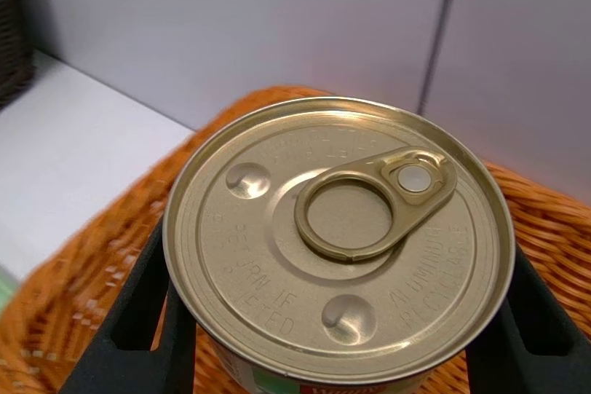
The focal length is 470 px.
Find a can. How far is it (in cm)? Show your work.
Pixel: (340, 227)
Edges: (231, 123), (438, 364)
Size in pixels = sqrt((438 - 231)^2 + (364 - 123)^2) = 318 px
Actual size ≈ 6.4 cm
Distance = focal length * actual size / size in pixels = 470 * 6.4 / 318 = 9.5 cm
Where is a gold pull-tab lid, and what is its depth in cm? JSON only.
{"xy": [408, 174], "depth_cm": 9.5}
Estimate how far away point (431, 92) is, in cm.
22.0
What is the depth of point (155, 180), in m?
0.214
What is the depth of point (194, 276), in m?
0.089
